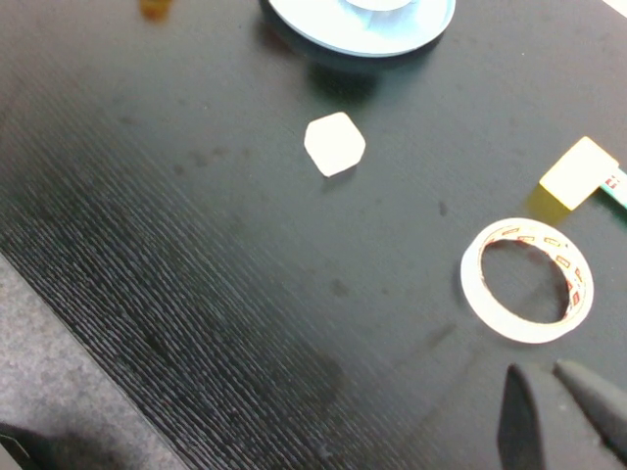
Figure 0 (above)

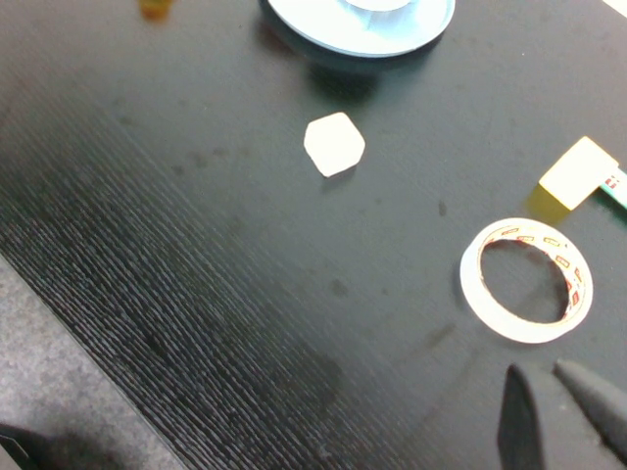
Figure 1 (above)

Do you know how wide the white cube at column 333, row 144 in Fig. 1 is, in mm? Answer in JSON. {"value_mm": 43}
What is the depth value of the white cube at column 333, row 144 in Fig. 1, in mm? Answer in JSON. {"value_mm": 454}
